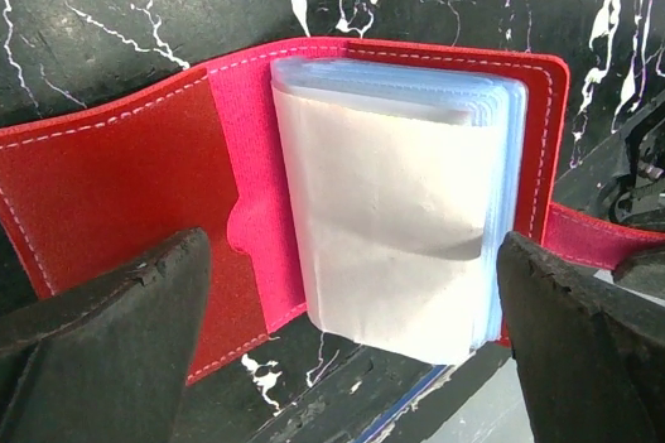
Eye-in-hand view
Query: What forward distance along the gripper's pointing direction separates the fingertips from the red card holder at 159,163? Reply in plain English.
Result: Estimated 0.9 centimetres.
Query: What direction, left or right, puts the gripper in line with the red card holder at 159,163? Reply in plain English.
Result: Should be left.
